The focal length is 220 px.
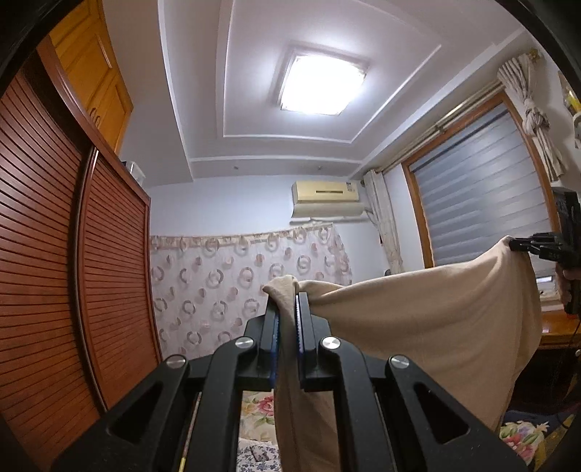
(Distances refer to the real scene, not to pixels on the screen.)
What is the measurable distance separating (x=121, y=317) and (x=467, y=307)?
108.3 cm

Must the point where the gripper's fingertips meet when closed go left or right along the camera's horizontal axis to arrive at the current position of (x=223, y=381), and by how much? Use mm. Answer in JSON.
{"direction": "left", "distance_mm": 20}

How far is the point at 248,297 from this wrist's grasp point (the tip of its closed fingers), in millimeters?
2144

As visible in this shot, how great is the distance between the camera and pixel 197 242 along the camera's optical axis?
2.130 metres

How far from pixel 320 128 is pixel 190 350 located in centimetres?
245.4

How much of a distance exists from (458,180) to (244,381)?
2.228m

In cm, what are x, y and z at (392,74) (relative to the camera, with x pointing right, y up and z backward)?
(74.6, 119.7, -113.7)

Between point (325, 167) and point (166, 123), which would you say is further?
point (325, 167)

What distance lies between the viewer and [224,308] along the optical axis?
2.086 metres

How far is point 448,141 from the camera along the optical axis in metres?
1.543

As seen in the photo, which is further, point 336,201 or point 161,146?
point 336,201

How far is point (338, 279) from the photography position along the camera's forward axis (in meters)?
2.436

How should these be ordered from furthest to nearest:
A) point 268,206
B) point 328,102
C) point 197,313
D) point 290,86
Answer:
point 268,206, point 197,313, point 328,102, point 290,86

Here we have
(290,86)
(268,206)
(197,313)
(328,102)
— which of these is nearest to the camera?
(290,86)

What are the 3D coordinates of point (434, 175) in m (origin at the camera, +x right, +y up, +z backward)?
(1.458, 0.656, -1.816)

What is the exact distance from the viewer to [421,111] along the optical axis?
1459 millimetres

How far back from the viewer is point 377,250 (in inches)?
105.55

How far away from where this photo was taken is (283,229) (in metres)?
2.406

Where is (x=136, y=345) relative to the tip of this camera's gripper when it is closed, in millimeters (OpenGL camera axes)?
(-734, -468, -684)

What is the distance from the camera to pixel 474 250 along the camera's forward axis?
1.439 m

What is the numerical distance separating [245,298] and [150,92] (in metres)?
1.958

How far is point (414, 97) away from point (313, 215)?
1.650 metres

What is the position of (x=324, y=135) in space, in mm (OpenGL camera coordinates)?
(338, 983, -1908)

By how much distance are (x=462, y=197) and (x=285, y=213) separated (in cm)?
183.8

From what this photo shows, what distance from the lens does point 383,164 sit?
7.710 ft

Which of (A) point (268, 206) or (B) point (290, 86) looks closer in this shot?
(B) point (290, 86)

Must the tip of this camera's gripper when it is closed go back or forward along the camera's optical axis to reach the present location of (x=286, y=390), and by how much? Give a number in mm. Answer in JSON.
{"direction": "back", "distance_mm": 38}
